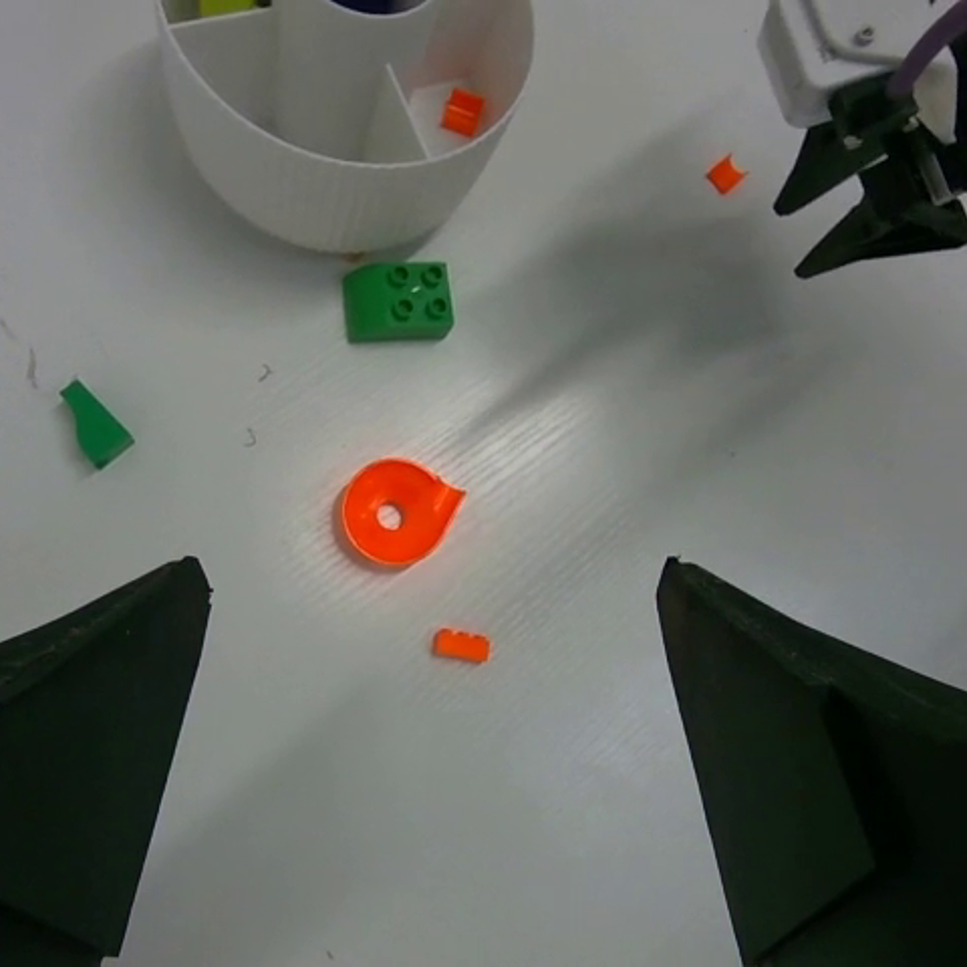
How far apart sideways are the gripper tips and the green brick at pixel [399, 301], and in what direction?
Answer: Left by 21 mm
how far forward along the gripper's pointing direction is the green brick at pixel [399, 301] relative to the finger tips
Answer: Roughly 216 mm
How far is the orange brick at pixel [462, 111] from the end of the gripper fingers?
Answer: Roughly 312 mm
